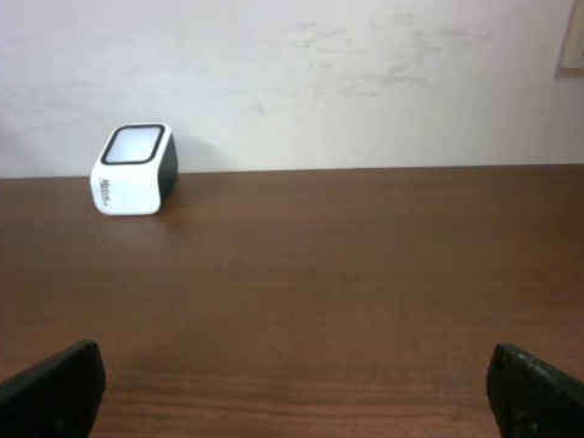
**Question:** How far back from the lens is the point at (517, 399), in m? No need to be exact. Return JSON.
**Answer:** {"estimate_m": 0.08}

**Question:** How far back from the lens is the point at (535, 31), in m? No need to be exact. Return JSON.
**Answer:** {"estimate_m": 0.52}

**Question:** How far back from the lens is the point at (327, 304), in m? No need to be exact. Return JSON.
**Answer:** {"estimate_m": 0.36}

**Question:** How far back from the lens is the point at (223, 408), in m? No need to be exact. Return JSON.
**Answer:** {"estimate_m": 0.27}

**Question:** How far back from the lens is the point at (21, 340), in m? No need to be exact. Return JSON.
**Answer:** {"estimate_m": 0.34}

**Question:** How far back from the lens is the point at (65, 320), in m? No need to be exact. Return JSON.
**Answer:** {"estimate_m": 0.36}

